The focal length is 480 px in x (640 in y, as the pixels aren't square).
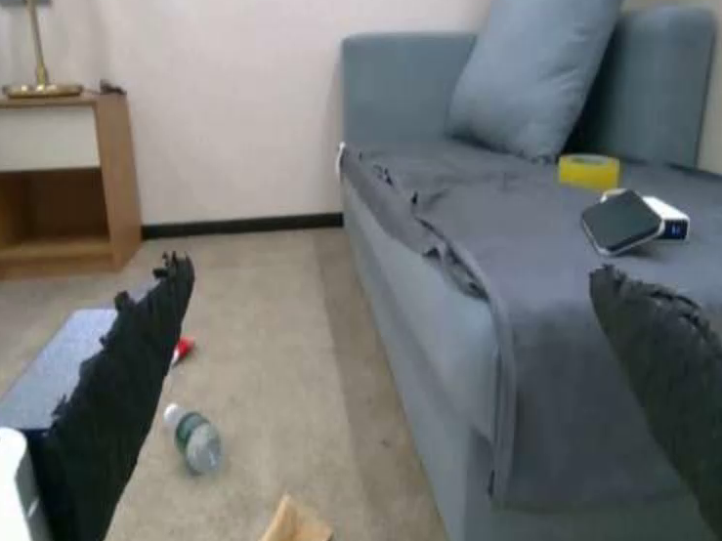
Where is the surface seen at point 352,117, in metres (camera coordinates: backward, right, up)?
(-1.824, -0.035, 0.438)

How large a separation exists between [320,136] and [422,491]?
54.51 inches

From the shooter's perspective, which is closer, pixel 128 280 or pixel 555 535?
pixel 555 535

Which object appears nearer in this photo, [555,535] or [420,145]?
[555,535]

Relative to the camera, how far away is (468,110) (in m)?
1.56

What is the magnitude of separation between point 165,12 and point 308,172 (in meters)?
0.70

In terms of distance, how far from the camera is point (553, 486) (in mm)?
535

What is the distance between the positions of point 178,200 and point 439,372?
158.2cm

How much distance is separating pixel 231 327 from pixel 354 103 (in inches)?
34.22

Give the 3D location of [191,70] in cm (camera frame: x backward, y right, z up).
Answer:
(-183.4, -66.1, 58.2)

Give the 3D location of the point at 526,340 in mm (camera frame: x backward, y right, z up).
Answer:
(-504, 174, -55)

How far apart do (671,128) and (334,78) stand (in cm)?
118.9

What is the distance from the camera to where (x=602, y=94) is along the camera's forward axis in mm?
1296

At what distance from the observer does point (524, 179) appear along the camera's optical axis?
3.488 feet

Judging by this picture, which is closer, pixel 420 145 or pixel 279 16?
pixel 420 145

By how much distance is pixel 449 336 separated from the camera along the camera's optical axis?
0.58 meters

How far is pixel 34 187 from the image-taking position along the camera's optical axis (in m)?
1.74

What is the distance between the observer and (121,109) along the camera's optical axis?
68.32 inches

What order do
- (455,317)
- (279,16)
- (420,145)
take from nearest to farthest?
(455,317) → (420,145) → (279,16)

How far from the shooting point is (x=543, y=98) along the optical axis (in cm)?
124.1

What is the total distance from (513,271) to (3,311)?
145.4 centimetres

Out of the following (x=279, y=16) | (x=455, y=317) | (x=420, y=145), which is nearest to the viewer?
(x=455, y=317)

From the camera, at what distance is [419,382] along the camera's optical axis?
2.555 feet
